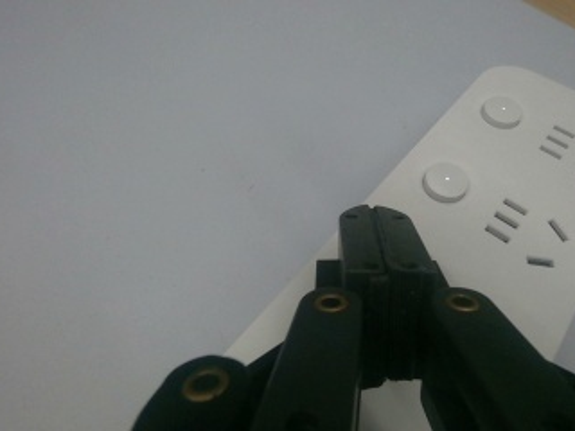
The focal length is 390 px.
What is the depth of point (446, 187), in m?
0.128
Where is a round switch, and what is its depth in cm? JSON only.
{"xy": [446, 180], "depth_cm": 13.0}
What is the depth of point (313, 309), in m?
0.069
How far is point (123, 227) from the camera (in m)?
0.156
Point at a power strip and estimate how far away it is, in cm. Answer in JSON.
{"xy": [513, 184], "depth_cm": 13.1}
